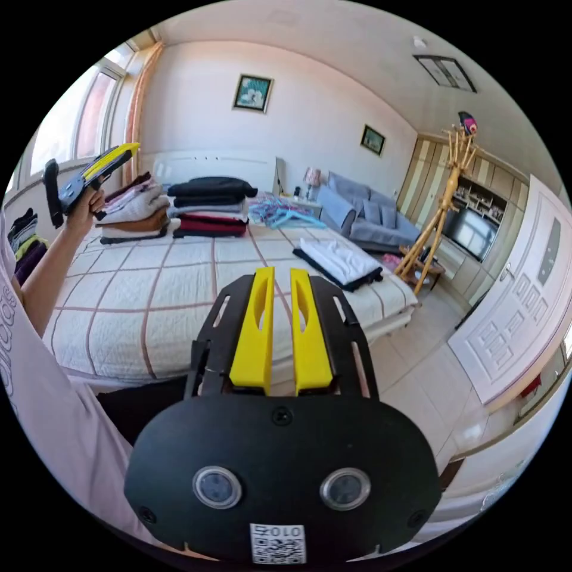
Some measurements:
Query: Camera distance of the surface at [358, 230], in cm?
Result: Roughly 224.3 centimeters.
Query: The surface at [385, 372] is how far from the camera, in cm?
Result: Roughly 111.8 centimeters.
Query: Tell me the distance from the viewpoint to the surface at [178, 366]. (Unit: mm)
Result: Roughly 343 millimeters.
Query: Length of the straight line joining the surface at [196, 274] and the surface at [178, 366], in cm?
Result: Roughly 28.8 centimeters.
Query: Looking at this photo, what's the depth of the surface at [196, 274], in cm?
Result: Roughly 50.2 centimeters.
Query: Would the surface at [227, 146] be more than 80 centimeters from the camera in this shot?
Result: Yes.
